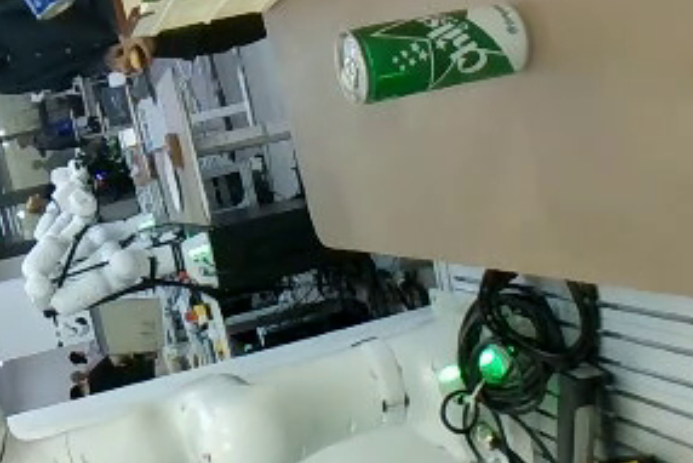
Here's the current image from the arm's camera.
From the image, the width of the green can is estimated at 5.1 cm.
